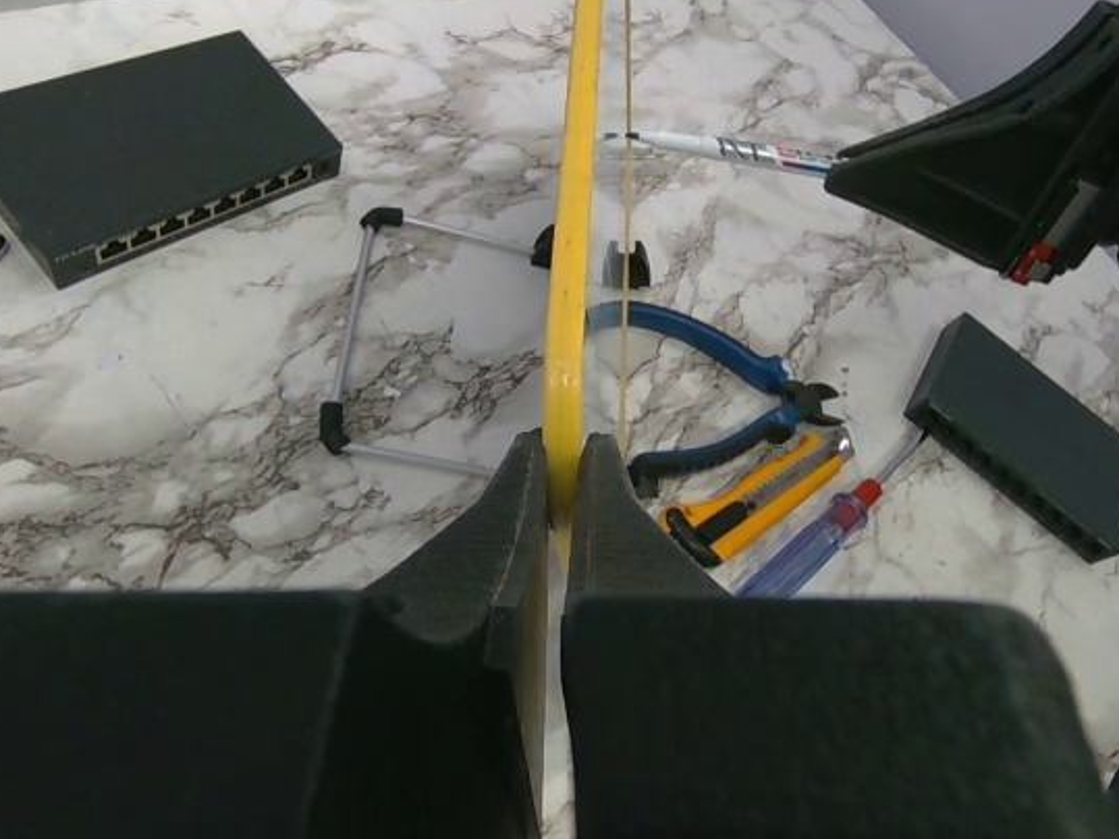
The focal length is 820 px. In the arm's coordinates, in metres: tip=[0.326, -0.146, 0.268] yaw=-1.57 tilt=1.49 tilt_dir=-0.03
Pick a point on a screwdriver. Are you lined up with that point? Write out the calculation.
Screwdriver: at (810, 549)
Spot straight below the gripper: (570, 453)
Offset right in the picture ≈ 0.209 m
Offset up in the picture ≈ 0.095 m (as if seen from straight overhead; perspective puts the point's pixel below the landing spot)
Picture right, in the arm's axes = (cos(yaw), sin(yaw)) = (cos(-1.57), sin(-1.57)) = (0.001, -1.000)
Picture up, in the arm's axes = (-sin(yaw), cos(yaw)) = (1.000, 0.001)
Move = offset right · picture right + offset up · picture up = 0.209 · (0.001, -1.000) + 0.095 · (1.000, 0.001) = (0.095, -0.209) m
New position = tip + move = (0.326, -0.146) + (0.095, -0.209) = (0.421, -0.355) m
Length of the move = √(0.095² + (-0.209)²) = 0.230 m
Lined up (within 0.02 m)? 0.230 ≥ 0.02, so no
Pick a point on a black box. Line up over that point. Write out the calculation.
Black box: at (108, 163)
Spot straight below the gripper: (570, 453)
Offset right in the picture ≈ -0.180 m
Offset up in the picture ≈ 0.235 m
Picture right, in the arm's axes = (cos(yaw), sin(yaw)) = (cos(-1.57), sin(-1.57)) = (0.001, -1.000)
Picture up, in the arm's axes = (-sin(yaw), cos(yaw)) = (1.000, 0.001)
Move = offset right · picture right + offset up · picture up = -0.180 · (0.001, -1.000) + 0.235 · (1.000, 0.001) = (0.235, 0.180) m
New position = tip + move = (0.326, -0.146) + (0.235, 0.180) = (0.561, 0.034) m
Length of the move = √(0.235² + 0.180²) = 0.296 m
Lined up before moving (within 0.02 m)? 0.296 ≥ 0.02, so no
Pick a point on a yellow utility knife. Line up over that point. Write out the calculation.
Yellow utility knife: at (713, 528)
Spot straight below the gripper: (570, 453)
Offset right in the picture ≈ 0.146 m
Offset up in the picture ≈ 0.096 m (as if seen from straight overhead; perspective puts the point's pixel below the landing spot)
Picture right, in the arm's axes = (cos(yaw), sin(yaw)) = (cos(-1.57), sin(-1.57)) = (0.001, -1.000)
Picture up, in the arm's axes = (-sin(yaw), cos(yaw)) = (1.000, 0.001)
Move = offset right · picture right + offset up · picture up = 0.146 · (0.001, -1.000) + 0.096 · (1.000, 0.001) = (0.096, -0.146) m
New position = tip + move = (0.326, -0.146) + (0.096, -0.146) = (0.422, -0.292) m
Length of the move = √(0.096² + (-0.146)²) = 0.175 m
Lined up before moving (within 0.02 m)? 0.175 ≥ 0.02, so no
